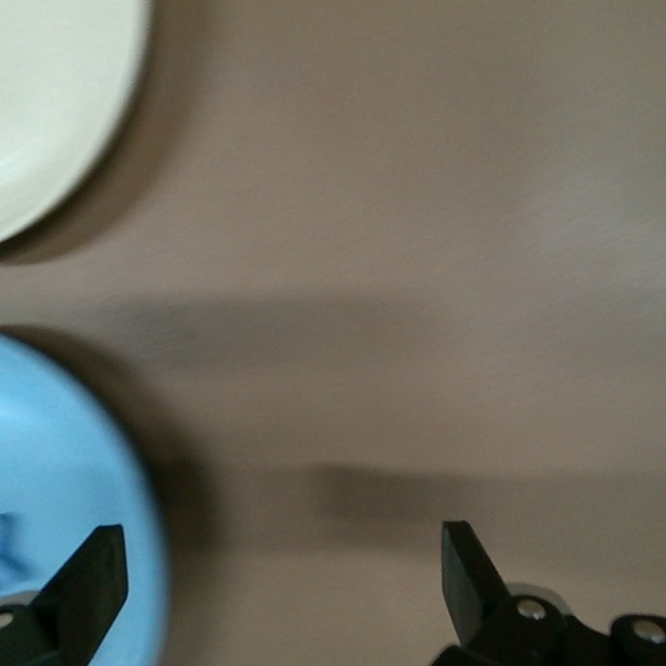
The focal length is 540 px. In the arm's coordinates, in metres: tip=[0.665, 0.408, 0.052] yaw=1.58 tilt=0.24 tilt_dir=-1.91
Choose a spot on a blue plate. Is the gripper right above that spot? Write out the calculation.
Blue plate: at (2, 464)
Spot straight below the gripper: (323, 477)
Gap right in the image ≈ -0.149 m
Gap up in the image ≈ -0.001 m
Image right, in the arm's axes = (cos(yaw), sin(yaw)) = (cos(1.58), sin(1.58)) = (-0.009, 1.000)
Image up, in the arm's axes = (-sin(yaw), cos(yaw)) = (-1.000, -0.009)
Move = gap right * image right + gap up * image up = -0.149 * (-0.009, 1.000) + (-0.001) * (-1.000, -0.009) = (0.002, -0.149) m
Goal = tip + move = (0.665, 0.408) + (0.002, -0.149) = (0.667, 0.259) m
Distance to move = sqrt(0.002^2 + (-0.149)^2) = 0.149 m
Lined up (within 0.02 m)? 0.149 >= 0.02, so no
